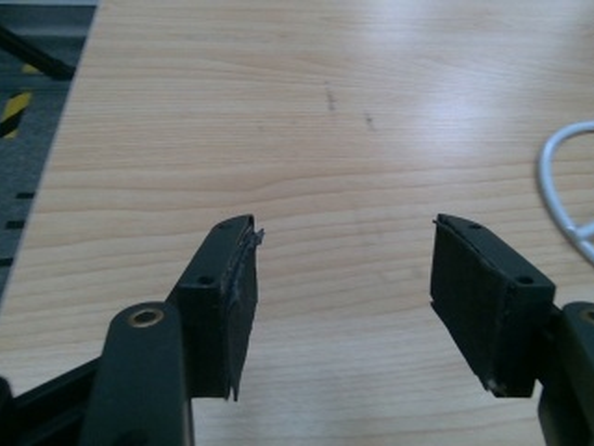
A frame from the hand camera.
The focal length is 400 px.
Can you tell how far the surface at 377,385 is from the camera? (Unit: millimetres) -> About 145 millimetres.
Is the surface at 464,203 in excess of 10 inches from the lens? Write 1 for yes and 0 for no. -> 0
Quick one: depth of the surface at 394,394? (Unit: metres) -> About 0.144 metres.
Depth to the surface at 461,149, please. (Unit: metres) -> About 0.225 metres.
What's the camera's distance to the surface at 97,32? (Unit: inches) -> About 10.6 inches.
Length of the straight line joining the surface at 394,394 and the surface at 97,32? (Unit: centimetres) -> About 28.3 centimetres.
